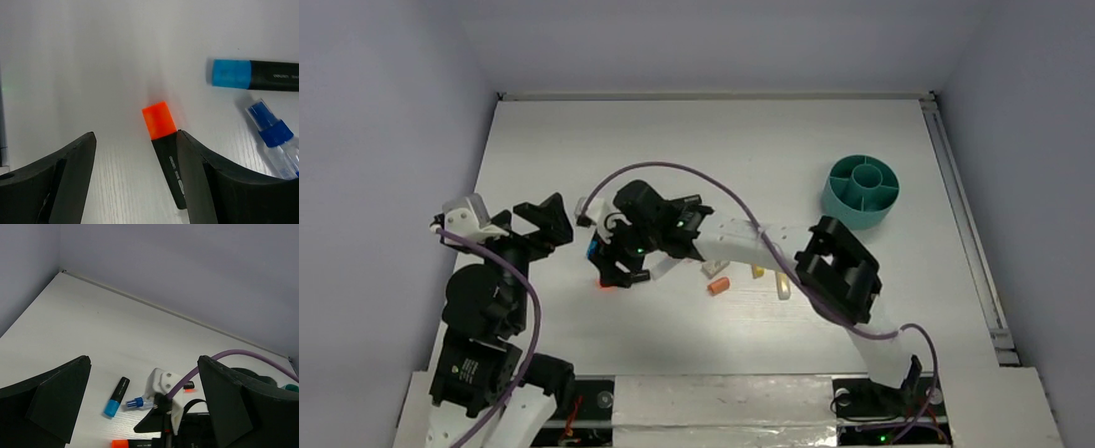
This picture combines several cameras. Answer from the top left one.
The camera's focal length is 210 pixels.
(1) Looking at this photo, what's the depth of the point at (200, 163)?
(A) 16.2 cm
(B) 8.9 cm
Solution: B
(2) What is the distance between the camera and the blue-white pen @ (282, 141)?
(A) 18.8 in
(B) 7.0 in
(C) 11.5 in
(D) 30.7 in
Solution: B
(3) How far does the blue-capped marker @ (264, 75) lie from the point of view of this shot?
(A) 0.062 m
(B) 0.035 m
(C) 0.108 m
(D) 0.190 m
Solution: D
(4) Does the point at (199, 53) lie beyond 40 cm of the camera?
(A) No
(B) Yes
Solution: A
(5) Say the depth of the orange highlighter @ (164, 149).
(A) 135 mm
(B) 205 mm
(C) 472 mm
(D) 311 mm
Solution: B
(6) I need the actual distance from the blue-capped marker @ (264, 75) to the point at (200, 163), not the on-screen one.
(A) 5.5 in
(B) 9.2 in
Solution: A
